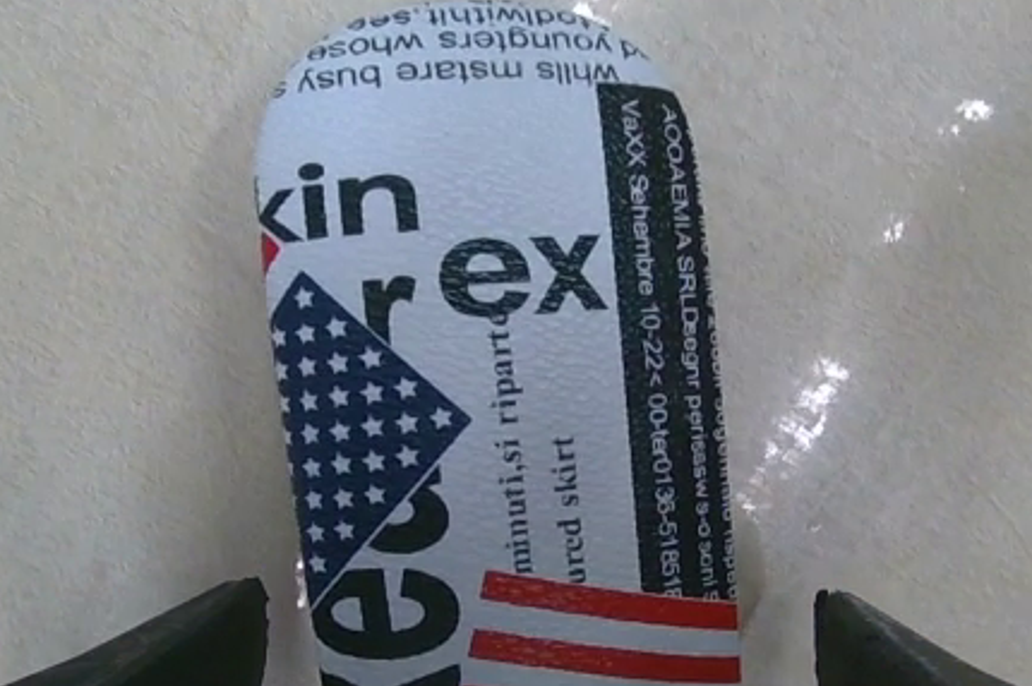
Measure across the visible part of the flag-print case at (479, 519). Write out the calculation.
Real span ≈ 5.5 cm
Edge pixels: (300, 539), (724, 493)
Span in the image = √((724 - 300)² + (539 - 493)²) = 426 px
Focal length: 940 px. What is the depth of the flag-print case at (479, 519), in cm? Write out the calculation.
Distance from the camera = focal length × real span / span in the image = 940 × 5.5 / 426 = 12.1 cm
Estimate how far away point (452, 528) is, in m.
0.12
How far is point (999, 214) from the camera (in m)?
0.16
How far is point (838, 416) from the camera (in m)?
0.17
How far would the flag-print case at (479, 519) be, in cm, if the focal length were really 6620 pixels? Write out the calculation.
Distance from the camera = focal length × real span / span in the image = 6620 × 5.5 / 426 = 85.5 cm
